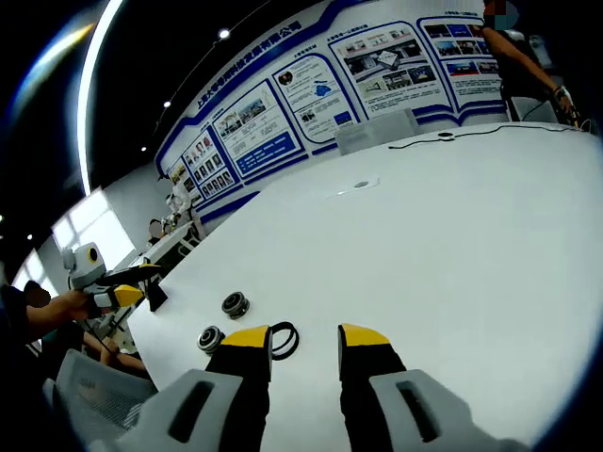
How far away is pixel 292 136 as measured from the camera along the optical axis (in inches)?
87.24

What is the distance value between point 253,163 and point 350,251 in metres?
2.694

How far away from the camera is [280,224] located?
523mm

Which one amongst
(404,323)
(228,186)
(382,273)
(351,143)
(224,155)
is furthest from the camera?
(228,186)

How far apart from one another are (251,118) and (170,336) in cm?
262.7

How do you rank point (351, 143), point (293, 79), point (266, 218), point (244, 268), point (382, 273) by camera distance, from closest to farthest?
1. point (382, 273)
2. point (244, 268)
3. point (266, 218)
4. point (351, 143)
5. point (293, 79)

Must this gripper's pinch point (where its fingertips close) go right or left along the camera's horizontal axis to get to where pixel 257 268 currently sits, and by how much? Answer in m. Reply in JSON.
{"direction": "left", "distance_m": 0.094}

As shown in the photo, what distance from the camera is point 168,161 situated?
325.8 cm

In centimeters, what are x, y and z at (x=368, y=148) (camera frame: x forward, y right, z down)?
(98.1, 34.6, -46.4)

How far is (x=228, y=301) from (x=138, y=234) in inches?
168.76

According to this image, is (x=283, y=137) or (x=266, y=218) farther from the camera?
(x=283, y=137)

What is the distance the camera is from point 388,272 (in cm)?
21.5

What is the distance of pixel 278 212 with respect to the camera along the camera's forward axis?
24.73 inches

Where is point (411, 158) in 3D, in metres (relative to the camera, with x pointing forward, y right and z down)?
(0.534, 0.334, -0.235)

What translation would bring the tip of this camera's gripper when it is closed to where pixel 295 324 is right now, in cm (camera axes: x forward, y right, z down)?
(8.6, -1.5, 4.3)

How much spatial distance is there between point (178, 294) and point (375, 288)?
18.83 inches

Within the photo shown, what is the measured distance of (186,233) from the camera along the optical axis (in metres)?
1.922

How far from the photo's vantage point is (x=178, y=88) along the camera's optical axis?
202.2 cm

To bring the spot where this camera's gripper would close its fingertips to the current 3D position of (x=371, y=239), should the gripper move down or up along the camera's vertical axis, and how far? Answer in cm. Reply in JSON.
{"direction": "up", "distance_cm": 5.2}

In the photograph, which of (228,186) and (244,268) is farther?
(228,186)

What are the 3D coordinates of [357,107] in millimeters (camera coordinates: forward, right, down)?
(1748, 548, -1320)

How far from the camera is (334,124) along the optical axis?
1961mm

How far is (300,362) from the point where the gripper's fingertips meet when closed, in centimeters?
7.4

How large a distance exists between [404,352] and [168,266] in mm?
2379

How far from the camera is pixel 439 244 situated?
20.8 centimetres

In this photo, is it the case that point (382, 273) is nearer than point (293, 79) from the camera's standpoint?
Yes

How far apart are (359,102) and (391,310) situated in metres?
2.159
